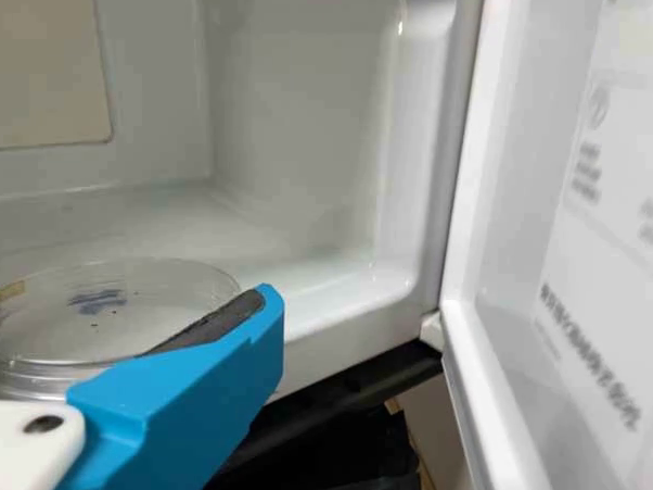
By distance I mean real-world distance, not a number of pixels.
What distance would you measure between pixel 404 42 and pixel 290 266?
0.14 meters

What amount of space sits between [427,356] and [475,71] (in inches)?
5.53

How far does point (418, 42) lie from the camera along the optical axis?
22.0cm

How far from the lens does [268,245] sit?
1.045 ft

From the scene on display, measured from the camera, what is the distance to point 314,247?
0.31m

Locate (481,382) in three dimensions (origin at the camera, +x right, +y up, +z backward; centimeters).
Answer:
(6.3, -5.6, -20.0)

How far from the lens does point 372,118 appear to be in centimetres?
25.5

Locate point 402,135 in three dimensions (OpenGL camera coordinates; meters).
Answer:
(0.037, 0.053, -0.236)

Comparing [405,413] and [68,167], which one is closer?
[405,413]

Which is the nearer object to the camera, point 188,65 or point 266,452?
point 266,452

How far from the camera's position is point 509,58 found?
202 mm

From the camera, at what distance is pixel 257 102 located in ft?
1.14

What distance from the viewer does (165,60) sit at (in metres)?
0.38

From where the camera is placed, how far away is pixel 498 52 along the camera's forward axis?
204 millimetres

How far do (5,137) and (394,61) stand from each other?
272 mm

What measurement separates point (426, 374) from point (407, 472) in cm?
4.9

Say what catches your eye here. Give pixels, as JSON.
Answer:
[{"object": "clear petri dish", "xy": [109, 314]}, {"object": "incubator", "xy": [304, 129]}]
